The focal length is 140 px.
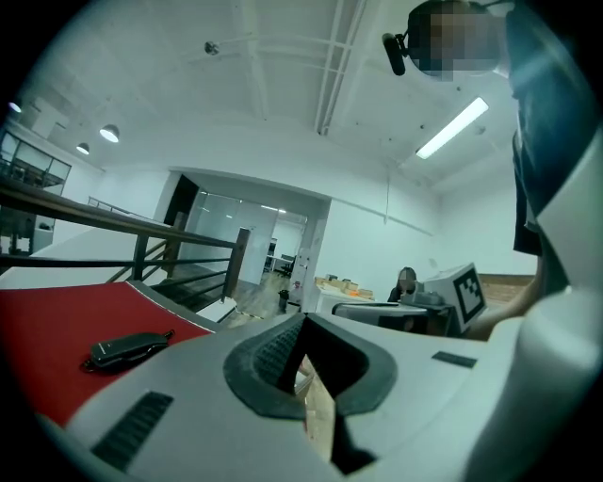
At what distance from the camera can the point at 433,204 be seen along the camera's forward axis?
8.208 feet

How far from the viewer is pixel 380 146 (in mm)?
2291

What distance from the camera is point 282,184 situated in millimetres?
2304

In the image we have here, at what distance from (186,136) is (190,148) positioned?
1.560 feet

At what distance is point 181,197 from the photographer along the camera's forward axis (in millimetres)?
3254

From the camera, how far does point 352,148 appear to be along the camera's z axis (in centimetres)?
243.6

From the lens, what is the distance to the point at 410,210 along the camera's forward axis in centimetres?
243.2

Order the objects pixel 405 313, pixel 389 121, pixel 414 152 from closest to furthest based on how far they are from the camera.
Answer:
pixel 405 313 < pixel 389 121 < pixel 414 152

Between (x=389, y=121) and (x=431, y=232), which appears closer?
(x=389, y=121)

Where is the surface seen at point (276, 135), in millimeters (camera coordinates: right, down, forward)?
(-511, -2039, 2349)

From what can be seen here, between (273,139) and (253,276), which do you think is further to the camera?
(253,276)

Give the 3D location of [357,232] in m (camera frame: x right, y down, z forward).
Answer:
(0.933, -0.149, 2.347)

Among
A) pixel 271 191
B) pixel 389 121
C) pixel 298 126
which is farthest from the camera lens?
pixel 271 191

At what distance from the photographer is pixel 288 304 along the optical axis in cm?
265.8

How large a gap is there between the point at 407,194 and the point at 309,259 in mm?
2573

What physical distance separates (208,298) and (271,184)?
7.135 feet

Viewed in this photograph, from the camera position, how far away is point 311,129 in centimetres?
241.5

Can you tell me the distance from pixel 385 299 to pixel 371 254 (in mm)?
900

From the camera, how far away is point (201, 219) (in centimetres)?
407.7

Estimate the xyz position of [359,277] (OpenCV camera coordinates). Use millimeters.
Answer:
(957, 623, 2287)

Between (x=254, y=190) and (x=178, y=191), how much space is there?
228.1 cm

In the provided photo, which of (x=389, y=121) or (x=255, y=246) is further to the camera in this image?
(x=255, y=246)

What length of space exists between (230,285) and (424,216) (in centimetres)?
392.2
